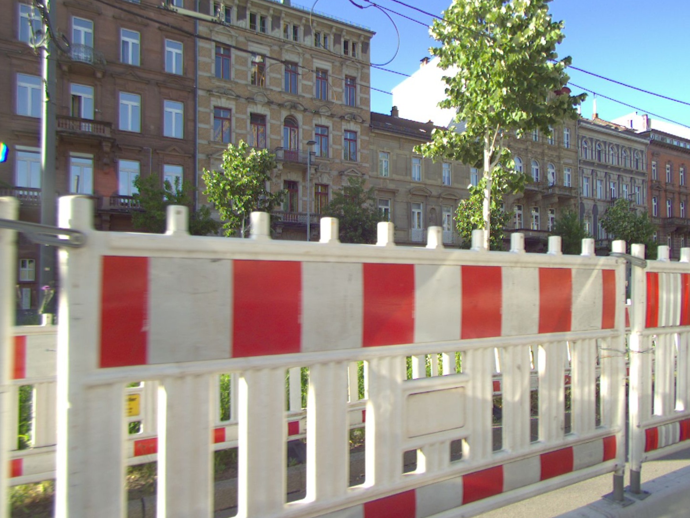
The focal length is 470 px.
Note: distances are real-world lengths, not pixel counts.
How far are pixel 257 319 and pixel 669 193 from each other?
58124 millimetres

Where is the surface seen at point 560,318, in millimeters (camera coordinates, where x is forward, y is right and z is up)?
(1924, 896, -237)

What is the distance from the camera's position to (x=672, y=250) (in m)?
53.8

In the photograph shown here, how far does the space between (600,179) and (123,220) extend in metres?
44.6

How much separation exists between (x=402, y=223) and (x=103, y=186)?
2003cm

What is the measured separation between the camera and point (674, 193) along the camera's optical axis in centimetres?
5448

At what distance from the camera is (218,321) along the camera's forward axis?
478 inches

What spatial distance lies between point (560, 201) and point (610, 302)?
4193 cm

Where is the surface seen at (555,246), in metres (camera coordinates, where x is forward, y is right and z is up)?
(36.66, 16.65, 0.92)

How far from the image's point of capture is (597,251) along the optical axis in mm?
46115

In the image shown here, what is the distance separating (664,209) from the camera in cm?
5382

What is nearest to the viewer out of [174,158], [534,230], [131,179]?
[131,179]

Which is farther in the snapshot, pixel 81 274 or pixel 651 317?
pixel 81 274

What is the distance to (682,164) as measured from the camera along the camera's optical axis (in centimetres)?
5565

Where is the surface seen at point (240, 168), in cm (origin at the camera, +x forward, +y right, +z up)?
(1354, -299, 249)

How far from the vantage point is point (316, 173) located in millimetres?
32105

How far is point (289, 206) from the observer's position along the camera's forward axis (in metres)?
33.2

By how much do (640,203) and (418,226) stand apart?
30.8 metres

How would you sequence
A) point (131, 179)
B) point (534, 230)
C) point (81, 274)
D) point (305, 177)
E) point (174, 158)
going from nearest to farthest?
point (131, 179)
point (81, 274)
point (174, 158)
point (305, 177)
point (534, 230)

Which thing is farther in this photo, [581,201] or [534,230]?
[581,201]

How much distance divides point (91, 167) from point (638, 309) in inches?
1114

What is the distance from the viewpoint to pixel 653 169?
5261 cm
